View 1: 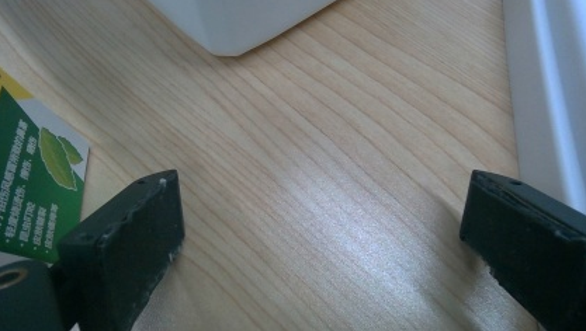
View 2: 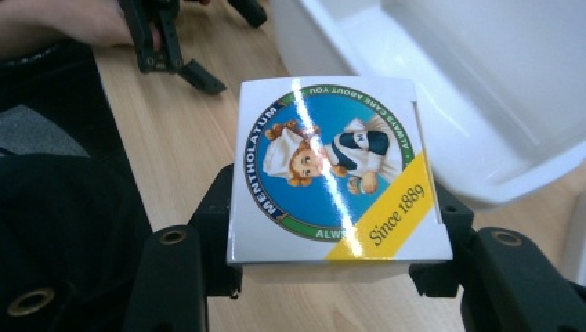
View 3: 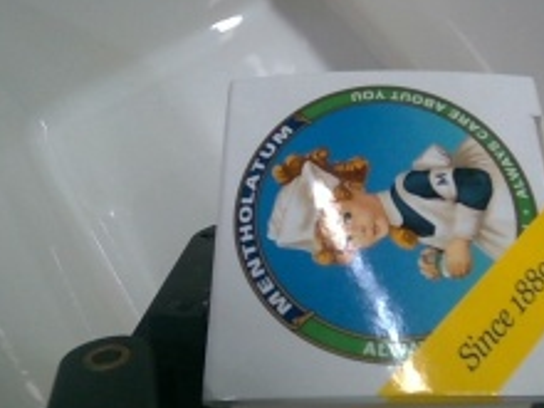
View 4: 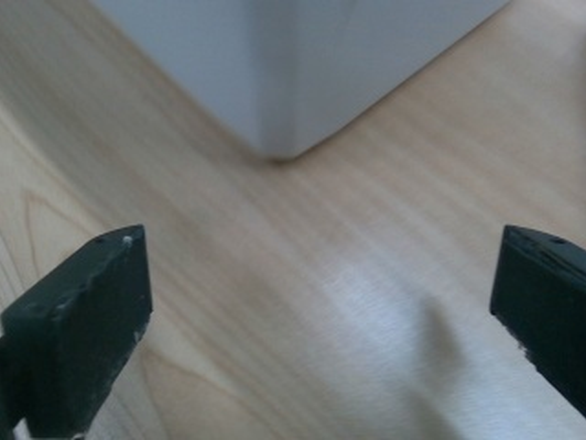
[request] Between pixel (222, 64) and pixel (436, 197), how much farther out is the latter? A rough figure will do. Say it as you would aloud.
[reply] Two centimetres.
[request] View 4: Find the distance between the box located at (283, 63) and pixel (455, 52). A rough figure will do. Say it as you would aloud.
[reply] Ten centimetres.
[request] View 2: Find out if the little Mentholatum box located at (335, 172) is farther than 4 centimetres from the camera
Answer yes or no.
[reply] Yes.
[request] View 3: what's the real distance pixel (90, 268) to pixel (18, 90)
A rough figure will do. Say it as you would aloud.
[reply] Eight centimetres.
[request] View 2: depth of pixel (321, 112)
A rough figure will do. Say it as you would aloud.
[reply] Seven centimetres.
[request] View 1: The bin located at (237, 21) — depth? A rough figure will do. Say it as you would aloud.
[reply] Ten centimetres.
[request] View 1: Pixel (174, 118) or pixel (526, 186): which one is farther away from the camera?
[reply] Pixel (174, 118).
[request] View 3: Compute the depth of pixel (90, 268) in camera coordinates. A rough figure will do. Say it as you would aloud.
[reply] Twenty-three centimetres.
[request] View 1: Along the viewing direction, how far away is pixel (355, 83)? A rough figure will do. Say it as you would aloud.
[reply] Thirteen centimetres.
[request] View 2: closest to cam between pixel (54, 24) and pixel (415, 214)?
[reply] Pixel (415, 214).
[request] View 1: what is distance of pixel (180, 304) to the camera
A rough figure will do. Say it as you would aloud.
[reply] Nine centimetres.
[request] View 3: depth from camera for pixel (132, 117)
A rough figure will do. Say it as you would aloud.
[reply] Twenty-five centimetres.
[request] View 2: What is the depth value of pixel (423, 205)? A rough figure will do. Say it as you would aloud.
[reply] Six centimetres.
